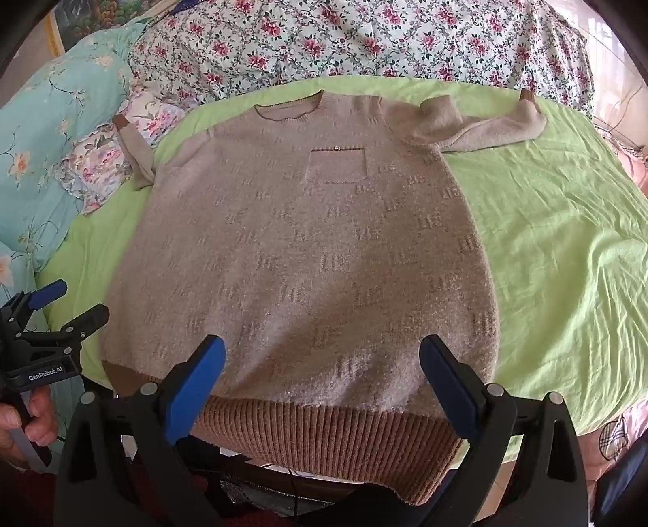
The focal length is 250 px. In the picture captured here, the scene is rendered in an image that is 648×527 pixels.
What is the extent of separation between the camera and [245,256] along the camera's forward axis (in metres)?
0.270

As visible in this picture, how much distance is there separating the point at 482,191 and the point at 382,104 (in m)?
0.273

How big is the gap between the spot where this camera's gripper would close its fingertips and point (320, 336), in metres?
0.073

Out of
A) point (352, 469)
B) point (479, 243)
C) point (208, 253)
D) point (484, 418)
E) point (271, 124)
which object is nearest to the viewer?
point (484, 418)

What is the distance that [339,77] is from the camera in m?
0.523

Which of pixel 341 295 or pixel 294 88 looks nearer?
pixel 341 295

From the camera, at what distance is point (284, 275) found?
0.252 metres

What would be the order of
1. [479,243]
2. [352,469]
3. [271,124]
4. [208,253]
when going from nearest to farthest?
[352,469] → [479,243] → [208,253] → [271,124]

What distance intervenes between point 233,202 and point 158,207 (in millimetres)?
182

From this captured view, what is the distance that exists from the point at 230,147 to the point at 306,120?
0.532 ft

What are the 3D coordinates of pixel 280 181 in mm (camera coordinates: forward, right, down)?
(334, -59, -127)

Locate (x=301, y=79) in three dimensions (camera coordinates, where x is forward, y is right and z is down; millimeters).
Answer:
(544, -58, -535)

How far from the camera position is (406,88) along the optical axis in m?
0.440

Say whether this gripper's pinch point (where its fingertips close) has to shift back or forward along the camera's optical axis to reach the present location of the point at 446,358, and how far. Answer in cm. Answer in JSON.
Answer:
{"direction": "back", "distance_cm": 4.4}

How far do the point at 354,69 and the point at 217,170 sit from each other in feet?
1.594

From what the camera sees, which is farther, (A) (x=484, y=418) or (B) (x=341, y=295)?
(B) (x=341, y=295)

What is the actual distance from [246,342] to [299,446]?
4.01 inches

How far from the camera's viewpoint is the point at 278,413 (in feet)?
0.526

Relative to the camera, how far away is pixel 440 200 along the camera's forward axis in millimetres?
248

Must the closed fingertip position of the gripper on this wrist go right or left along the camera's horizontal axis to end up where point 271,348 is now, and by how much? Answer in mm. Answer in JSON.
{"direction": "left", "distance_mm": 44}

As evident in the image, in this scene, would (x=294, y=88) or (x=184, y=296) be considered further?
(x=294, y=88)

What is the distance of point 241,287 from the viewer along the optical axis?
253mm

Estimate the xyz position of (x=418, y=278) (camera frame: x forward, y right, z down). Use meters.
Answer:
(0.205, 0.082, 0.005)

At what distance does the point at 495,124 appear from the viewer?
304 mm

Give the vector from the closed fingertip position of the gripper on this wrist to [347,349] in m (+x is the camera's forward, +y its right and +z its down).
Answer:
(0.052, 0.017, 0.020)

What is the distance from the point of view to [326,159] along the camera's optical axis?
343 mm

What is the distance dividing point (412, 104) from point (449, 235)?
0.330m
